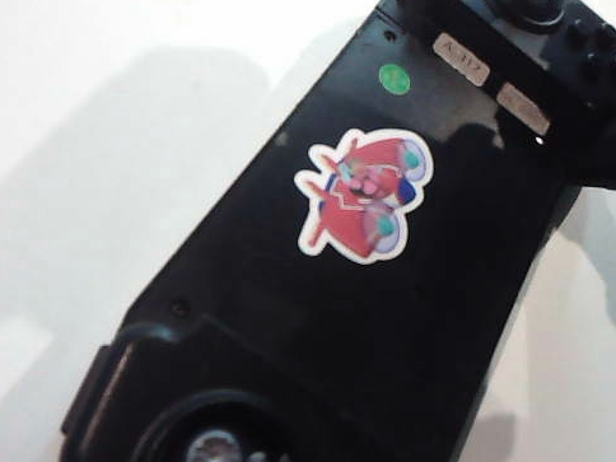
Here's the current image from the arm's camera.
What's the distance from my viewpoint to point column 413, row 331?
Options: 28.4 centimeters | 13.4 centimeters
13.4 centimeters
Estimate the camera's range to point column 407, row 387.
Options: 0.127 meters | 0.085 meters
0.127 meters
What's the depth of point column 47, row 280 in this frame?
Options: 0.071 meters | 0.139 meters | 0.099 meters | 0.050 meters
0.139 meters
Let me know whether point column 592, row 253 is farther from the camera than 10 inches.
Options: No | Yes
No
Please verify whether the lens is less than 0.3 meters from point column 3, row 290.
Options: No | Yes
Yes
